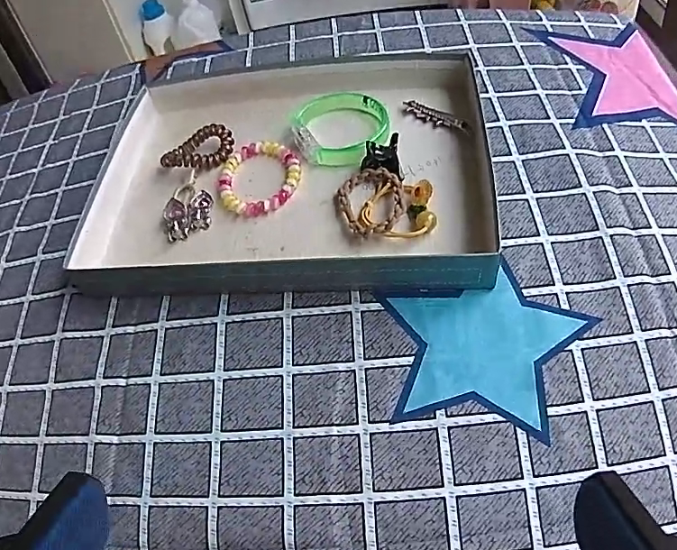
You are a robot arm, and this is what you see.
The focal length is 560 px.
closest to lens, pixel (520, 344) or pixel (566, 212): pixel (520, 344)
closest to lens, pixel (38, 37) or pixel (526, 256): pixel (526, 256)
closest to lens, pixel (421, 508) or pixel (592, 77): pixel (421, 508)
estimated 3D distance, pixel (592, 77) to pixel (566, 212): 174 mm
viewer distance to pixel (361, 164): 404 mm
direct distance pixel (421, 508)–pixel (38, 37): 1306 mm
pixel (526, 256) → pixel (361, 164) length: 139 mm
